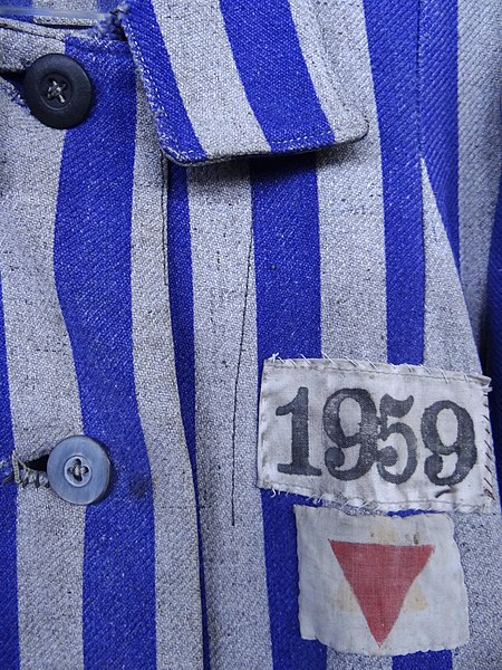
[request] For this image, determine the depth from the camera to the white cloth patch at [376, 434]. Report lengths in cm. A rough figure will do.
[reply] 31 centimeters
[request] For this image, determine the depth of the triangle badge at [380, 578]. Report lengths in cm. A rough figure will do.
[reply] 31 centimeters
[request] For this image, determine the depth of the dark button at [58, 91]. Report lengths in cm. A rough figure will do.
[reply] 31 centimeters
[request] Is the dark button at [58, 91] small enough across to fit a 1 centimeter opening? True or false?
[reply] false
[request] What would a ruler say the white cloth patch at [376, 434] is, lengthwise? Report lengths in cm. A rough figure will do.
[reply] 7 centimeters
